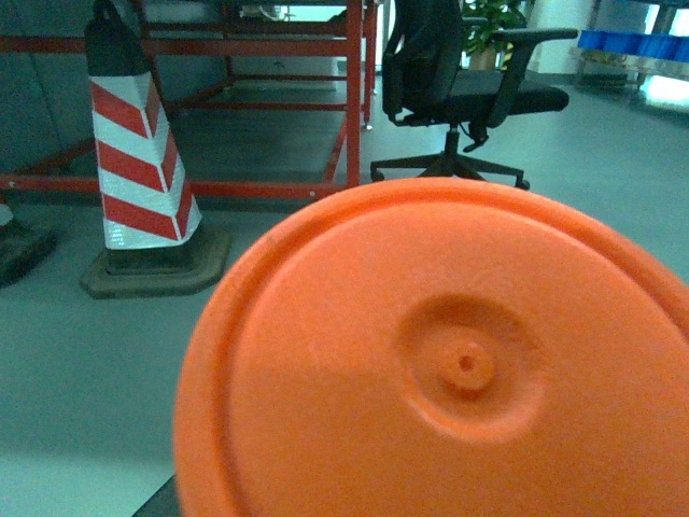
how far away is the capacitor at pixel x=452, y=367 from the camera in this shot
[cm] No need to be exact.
Looks like 7 centimetres.
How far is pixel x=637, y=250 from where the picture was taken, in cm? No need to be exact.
Maybe 8 centimetres.
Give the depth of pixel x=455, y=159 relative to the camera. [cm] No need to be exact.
It's 161 centimetres away.
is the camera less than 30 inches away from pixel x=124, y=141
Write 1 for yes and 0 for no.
0
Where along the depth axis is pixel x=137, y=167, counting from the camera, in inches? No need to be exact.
42 inches.
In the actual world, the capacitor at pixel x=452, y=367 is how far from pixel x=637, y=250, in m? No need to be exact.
roughly 0.04 metres
